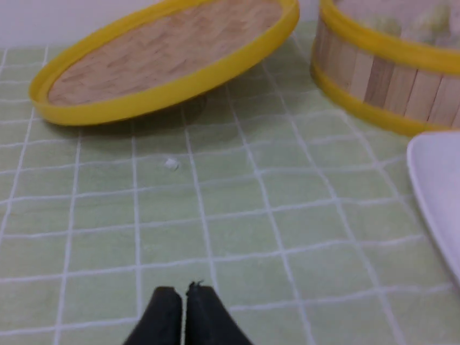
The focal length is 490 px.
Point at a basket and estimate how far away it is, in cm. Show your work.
Position in the image: (414, 87)
Endpoints: (397, 132), (424, 45)
Size in pixels = sqrt((424 - 397)^2 + (132 - 45)^2) = 91 px
Physical size ≈ 7.2 cm
Distance = focal length * physical size / size in pixels = 490 * 7.2 / 91 = 38.8 cm
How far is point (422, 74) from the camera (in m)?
0.374
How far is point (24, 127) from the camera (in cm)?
43.5
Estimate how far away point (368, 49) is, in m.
0.394
